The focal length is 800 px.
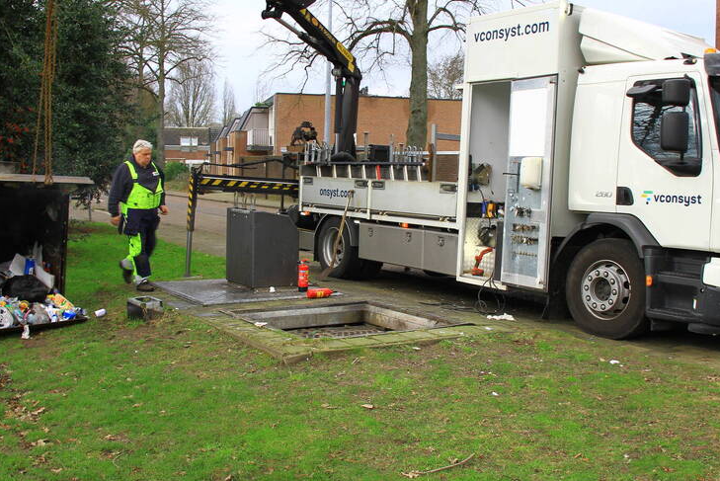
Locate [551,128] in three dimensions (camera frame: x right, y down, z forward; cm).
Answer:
(208, -121, 856)

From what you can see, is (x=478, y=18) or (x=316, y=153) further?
(x=316, y=153)

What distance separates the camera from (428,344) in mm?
7095

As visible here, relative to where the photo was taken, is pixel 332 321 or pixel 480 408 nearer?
pixel 480 408

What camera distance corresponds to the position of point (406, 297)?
1058 centimetres

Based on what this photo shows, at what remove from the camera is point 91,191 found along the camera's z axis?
18.9 meters

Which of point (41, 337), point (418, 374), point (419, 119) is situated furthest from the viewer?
point (419, 119)

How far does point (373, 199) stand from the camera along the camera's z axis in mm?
11793

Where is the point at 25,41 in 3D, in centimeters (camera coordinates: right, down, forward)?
(-519, -308, 1251)

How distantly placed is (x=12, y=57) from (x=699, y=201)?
33.9 feet

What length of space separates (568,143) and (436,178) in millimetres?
2302

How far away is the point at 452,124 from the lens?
50434 mm

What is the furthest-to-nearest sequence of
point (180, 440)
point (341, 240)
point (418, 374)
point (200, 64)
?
point (200, 64)
point (341, 240)
point (418, 374)
point (180, 440)

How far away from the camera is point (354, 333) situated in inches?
328

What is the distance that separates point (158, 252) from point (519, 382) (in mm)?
10079

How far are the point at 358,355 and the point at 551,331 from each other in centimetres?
248

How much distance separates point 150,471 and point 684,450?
3.04 m

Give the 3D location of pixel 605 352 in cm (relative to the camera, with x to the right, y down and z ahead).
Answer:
(220, 100, 708)

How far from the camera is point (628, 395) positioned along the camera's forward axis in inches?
222

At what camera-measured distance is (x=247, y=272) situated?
9748 millimetres

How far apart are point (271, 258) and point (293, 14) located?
4871 millimetres

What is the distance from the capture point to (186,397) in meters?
5.71

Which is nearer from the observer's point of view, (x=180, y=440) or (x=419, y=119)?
(x=180, y=440)
